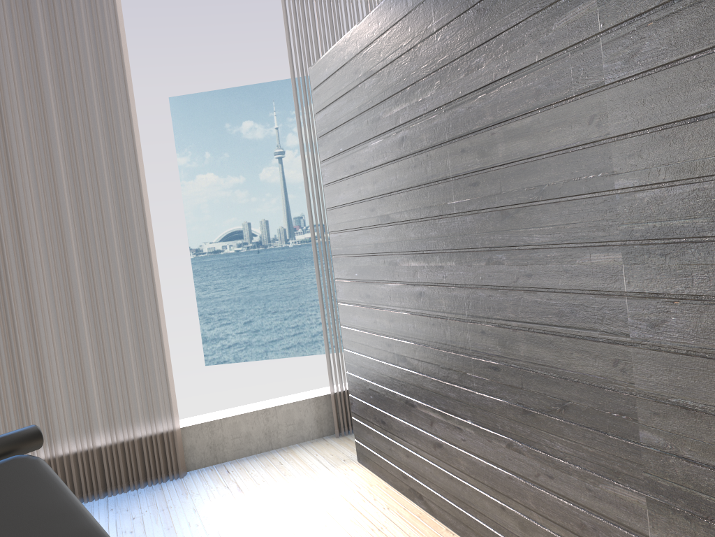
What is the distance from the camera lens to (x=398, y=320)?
8.88 ft

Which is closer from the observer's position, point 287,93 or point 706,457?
point 706,457

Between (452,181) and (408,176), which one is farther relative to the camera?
(408,176)

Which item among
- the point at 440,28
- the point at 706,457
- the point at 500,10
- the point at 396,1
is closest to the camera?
the point at 706,457

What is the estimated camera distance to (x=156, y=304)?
3.42m

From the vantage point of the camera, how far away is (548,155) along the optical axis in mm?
1715

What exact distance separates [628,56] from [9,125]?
2.96m

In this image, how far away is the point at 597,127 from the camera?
1536mm

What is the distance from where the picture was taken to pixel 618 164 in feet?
4.89

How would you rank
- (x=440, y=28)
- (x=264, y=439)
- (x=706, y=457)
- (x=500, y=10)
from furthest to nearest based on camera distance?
(x=264, y=439) → (x=440, y=28) → (x=500, y=10) → (x=706, y=457)

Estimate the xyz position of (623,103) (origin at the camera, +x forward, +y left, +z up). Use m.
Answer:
(1.46, -0.62, 0.39)

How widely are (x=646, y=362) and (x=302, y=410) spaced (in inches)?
104

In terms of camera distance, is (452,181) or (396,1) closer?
(452,181)

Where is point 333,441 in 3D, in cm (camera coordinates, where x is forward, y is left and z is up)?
(379, 15, -106)

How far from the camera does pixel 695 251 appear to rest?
1.33 metres

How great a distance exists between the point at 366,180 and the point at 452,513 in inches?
57.5

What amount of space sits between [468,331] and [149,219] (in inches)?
80.4

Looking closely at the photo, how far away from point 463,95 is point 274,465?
2.38m

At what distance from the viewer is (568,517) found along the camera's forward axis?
1836mm

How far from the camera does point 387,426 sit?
2962mm

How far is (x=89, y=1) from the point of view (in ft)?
10.9

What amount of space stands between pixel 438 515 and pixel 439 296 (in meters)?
0.96

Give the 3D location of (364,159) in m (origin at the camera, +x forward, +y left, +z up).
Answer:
(2.80, -0.03, 0.49)
